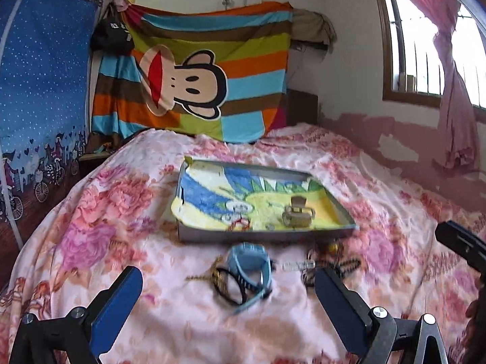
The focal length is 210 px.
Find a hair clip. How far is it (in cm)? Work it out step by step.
Location: (297, 214)
Endpoints: (285, 206), (312, 219)
Size in the image = sqrt((312 - 285)^2 + (219 - 206)^2) = 30 px
Real size ≈ 5.7 cm
Distance from the camera = focal length * real size / size in the image = 210 * 5.7 / 30 = 39.9 cm
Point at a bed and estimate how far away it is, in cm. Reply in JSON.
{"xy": [198, 338], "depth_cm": 17.0}
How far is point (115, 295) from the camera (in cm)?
7.7
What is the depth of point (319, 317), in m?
0.204
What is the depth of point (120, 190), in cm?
41.4
